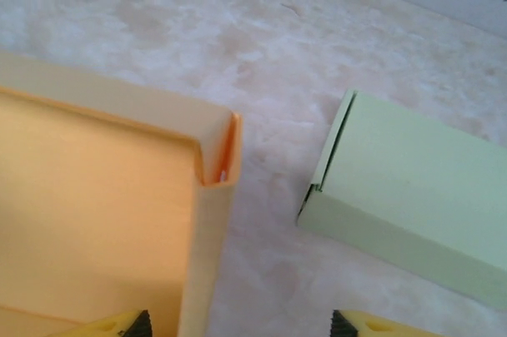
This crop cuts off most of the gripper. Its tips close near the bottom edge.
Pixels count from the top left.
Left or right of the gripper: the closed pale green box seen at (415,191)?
Looks like right.

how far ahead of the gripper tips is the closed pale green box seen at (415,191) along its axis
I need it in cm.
11.9 cm in the pointing direction.

